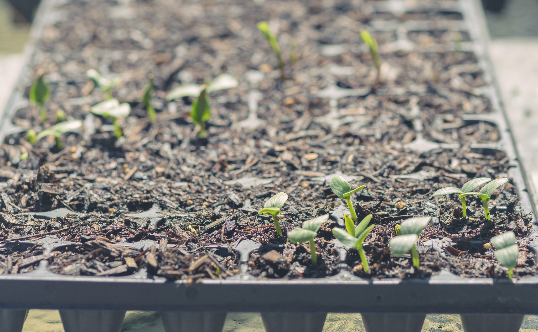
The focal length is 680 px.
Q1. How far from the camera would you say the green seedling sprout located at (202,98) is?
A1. 0.351m

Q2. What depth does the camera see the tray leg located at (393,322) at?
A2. 0.277m

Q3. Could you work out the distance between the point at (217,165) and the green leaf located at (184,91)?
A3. 0.053m

